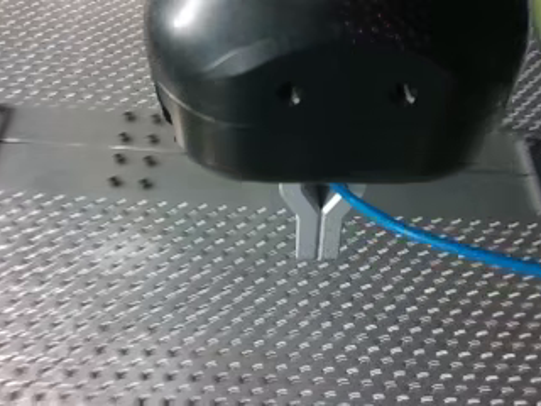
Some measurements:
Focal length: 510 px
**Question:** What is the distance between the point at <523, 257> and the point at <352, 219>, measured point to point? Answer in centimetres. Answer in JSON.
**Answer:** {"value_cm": 17.2}

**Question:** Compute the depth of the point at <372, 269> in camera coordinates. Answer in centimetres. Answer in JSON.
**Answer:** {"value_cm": 48.7}

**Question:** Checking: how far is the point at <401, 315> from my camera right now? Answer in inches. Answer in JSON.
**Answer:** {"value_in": 18.2}

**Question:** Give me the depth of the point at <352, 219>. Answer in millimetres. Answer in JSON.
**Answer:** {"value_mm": 521}

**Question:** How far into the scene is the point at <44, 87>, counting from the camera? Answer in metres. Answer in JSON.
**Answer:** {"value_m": 0.601}

